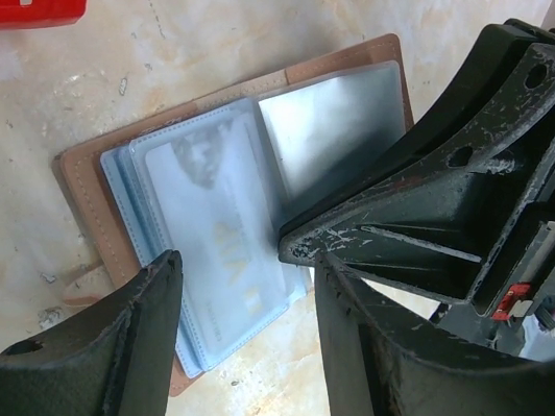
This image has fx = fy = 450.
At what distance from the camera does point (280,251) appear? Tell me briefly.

Depth: 19.1 cm.

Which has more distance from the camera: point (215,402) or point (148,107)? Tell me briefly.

Point (215,402), by depth.

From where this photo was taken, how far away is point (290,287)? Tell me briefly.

Estimated at 21.0 cm.

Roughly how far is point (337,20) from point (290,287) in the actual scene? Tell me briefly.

About 13.7 cm apart.

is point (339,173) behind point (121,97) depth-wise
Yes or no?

Yes.

